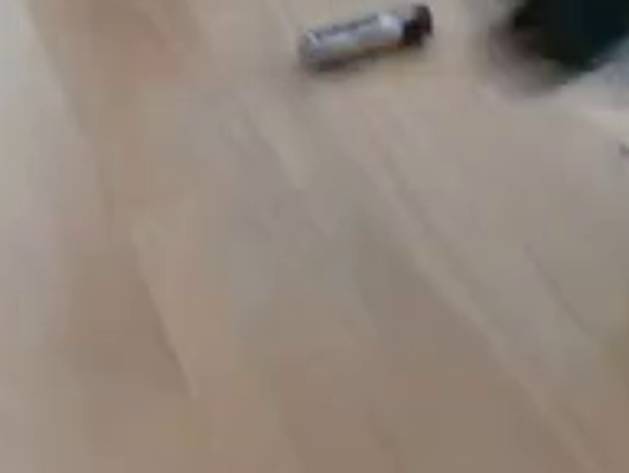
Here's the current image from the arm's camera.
[INFO] pixel (461, 269) observed depth: 26.2 cm
[INFO] sensor-to-pixel (288, 340) distance: 23.6 cm
[INFO] nearer of pixel (242, 184) and pixel (438, 73): pixel (242, 184)
[INFO] which nearer pixel (607, 17) vs pixel (353, 308): pixel (607, 17)
[INFO] pixel (187, 171) camera range: 27.6 cm
[INFO] pixel (461, 269) → pixel (242, 184) length: 5.9 cm
